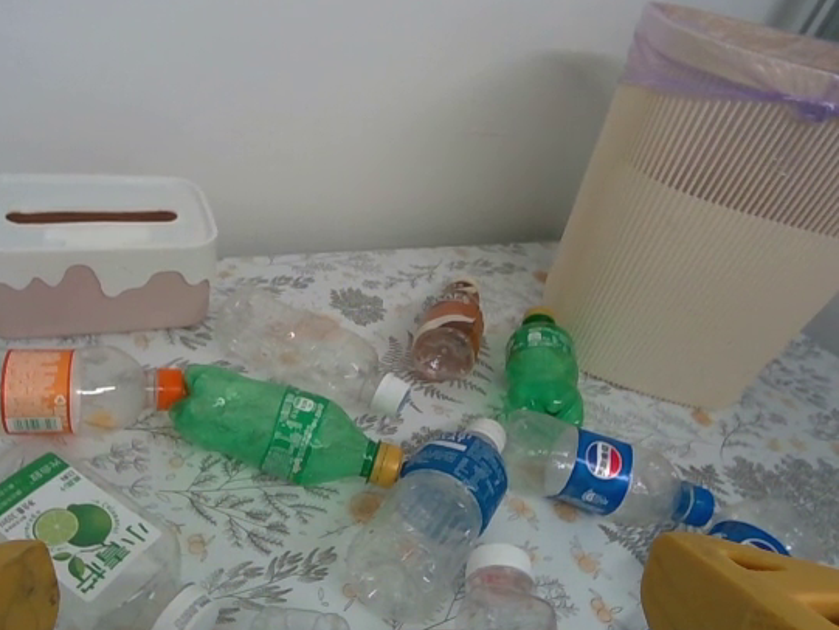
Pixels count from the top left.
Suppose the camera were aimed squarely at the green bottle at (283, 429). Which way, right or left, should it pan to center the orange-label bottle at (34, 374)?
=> Left.
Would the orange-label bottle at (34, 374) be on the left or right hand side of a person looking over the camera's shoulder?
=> Left.
